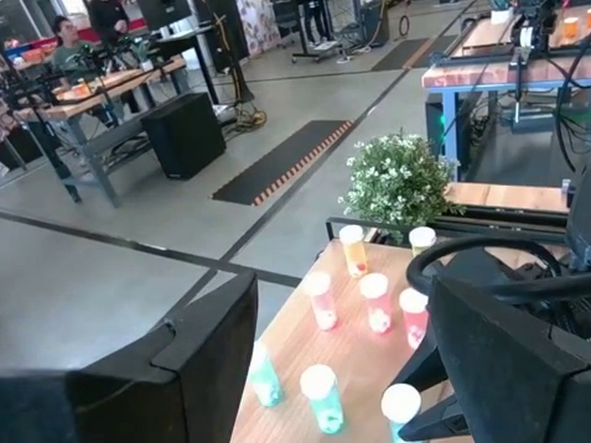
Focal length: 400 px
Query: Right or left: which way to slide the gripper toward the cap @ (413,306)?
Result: right
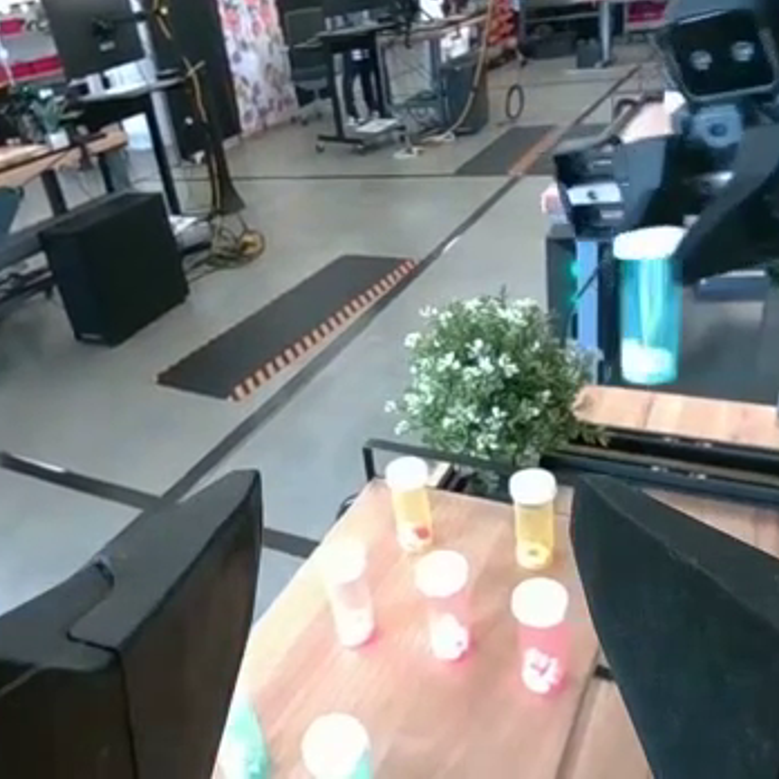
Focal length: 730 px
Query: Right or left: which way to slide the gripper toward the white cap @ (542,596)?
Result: right
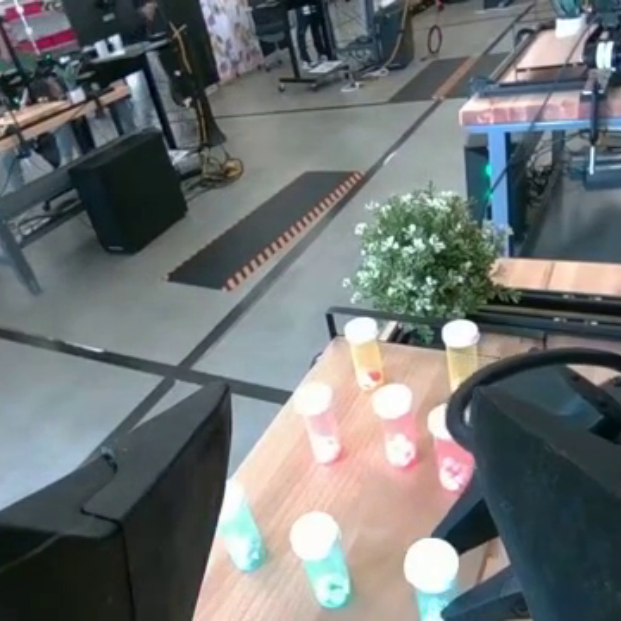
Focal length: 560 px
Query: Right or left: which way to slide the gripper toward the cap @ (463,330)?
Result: right
